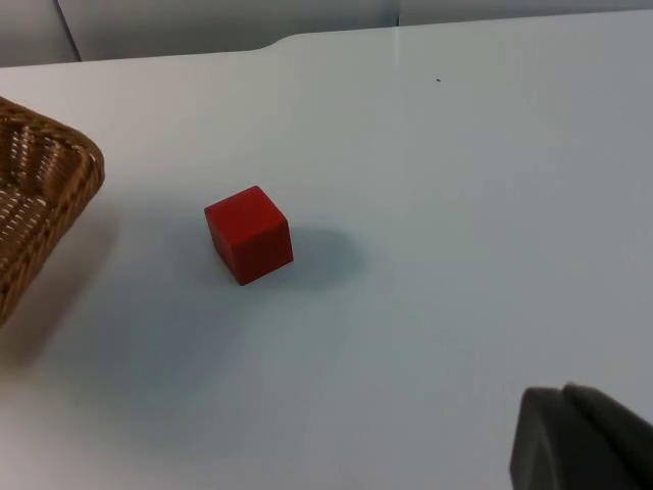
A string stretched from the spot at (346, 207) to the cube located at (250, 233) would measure 11.6 centimeters.
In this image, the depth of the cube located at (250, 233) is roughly 47.1 centimeters.
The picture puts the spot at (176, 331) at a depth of 47.7 centimeters.
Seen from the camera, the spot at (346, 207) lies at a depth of 55.5 centimeters.
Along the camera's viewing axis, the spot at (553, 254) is 50.3 centimeters out.
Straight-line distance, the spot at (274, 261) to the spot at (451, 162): 20.2 centimeters.
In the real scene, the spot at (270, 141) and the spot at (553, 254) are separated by 29.2 centimeters, point to point.
